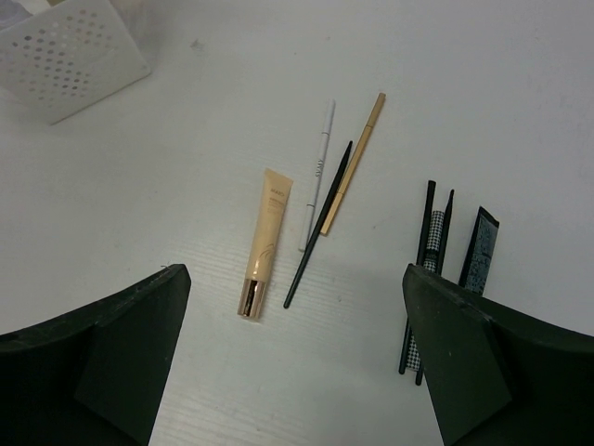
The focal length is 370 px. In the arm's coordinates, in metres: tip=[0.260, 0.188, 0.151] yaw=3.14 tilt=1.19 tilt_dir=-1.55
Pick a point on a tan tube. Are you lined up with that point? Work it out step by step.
Tan tube: pixel (264, 237)
Where the gripper would land if it went straight down: (308, 311)
Error right in the picture ≈ -0.034 m
Error up in the picture ≈ 0.057 m
Picture right, in the arm's axes = (cos(yaw), sin(yaw)) = (cos(3.14), sin(3.14)) = (-1.000, 0.002)
Picture up, in the arm's axes = (-sin(yaw), cos(yaw)) = (-0.002, -1.000)
Move = error right · picture right + error up · picture up = -0.034 · (-1.000, 0.002) + 0.057 · (-0.002, -1.000) = (0.034, -0.057) m
Goal = tip + move = (0.260, 0.188) + (0.034, -0.057) = (0.294, 0.131) m
Length of the move = √(0.034² + (-0.057)²) = 0.066 m
Lined up (within 0.02 m)? 0.066 ≥ 0.02, so no
